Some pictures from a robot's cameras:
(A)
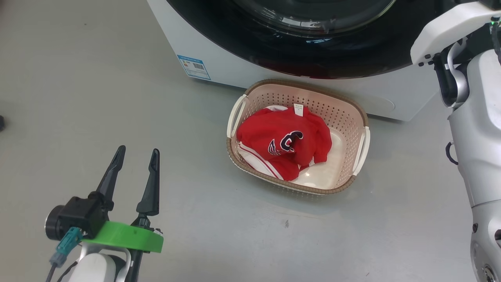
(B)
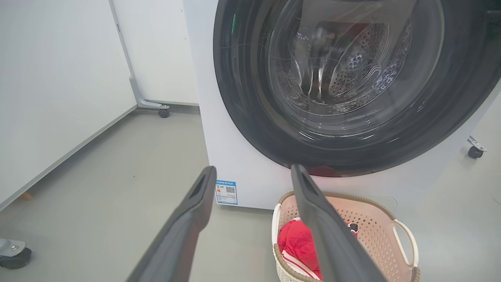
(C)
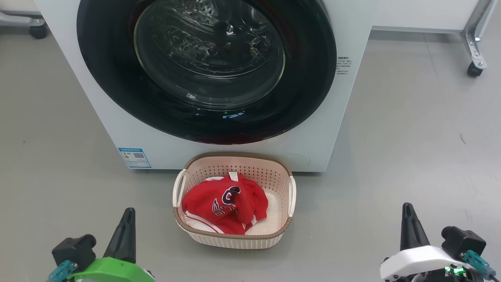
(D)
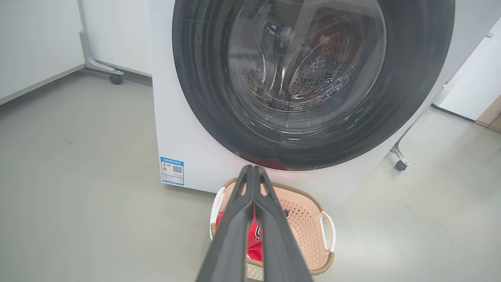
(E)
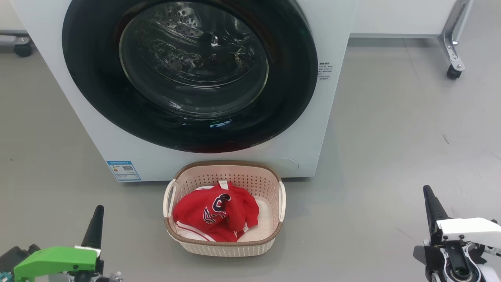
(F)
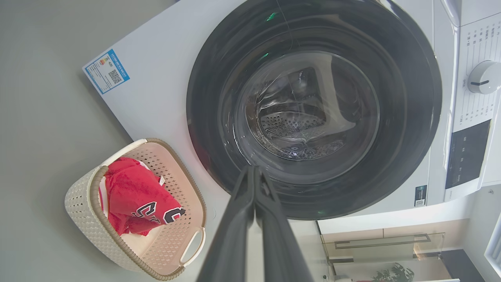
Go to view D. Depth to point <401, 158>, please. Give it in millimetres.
1014
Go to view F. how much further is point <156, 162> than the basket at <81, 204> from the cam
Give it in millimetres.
165
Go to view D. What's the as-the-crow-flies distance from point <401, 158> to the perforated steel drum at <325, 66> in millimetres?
952
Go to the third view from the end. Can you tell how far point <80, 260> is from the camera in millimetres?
382
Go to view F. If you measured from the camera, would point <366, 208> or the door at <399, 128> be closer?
door at <399, 128>
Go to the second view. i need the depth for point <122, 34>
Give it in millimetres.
878
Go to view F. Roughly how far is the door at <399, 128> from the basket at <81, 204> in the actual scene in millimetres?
544
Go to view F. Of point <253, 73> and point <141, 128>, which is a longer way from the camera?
point <141, 128>
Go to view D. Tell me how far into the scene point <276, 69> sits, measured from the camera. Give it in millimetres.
389
